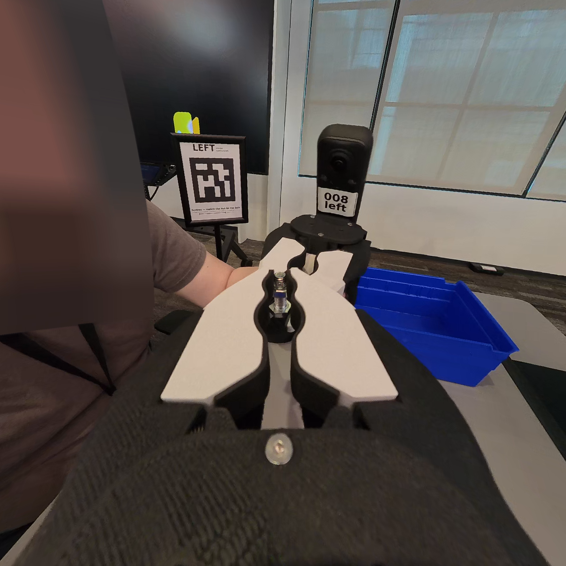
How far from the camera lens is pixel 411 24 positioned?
79.63 inches

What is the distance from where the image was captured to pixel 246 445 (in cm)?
5.1

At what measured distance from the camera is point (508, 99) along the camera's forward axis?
6.791 feet

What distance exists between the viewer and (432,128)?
2.297 metres

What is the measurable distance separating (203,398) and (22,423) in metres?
0.362

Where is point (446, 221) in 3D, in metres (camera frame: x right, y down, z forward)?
(1.761, -0.663, 2.563)

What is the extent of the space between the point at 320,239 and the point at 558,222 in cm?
340.8

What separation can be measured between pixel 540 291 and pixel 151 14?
11.827 ft

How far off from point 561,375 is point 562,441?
16.4 cm

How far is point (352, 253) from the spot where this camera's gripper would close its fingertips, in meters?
0.086

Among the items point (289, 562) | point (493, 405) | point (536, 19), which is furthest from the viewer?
point (536, 19)

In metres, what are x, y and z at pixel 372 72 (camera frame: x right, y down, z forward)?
(0.842, -1.975, 2.227)

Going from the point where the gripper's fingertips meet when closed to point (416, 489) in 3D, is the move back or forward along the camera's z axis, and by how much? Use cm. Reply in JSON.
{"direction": "back", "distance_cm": 10.1}

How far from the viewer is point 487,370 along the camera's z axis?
1.223 feet

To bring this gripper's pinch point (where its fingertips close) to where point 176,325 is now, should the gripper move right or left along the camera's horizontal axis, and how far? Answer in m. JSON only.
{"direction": "left", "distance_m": 0.290}

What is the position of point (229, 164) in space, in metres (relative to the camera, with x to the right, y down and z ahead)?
(-0.196, -0.431, 0.865)

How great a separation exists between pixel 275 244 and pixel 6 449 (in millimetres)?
370

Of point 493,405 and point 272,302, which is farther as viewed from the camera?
point 493,405

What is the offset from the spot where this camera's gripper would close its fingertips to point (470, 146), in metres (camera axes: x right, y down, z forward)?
(1.797, -1.303, 2.131)

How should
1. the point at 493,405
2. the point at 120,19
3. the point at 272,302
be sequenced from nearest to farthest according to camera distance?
the point at 272,302, the point at 493,405, the point at 120,19

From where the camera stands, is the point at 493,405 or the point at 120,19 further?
the point at 120,19

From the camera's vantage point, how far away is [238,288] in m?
0.109

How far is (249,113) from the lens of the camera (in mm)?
1269

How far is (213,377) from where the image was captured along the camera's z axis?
2.73 inches

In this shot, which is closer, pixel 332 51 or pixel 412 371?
pixel 412 371

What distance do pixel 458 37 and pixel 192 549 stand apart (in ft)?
10.572

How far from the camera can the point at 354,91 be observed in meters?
2.324
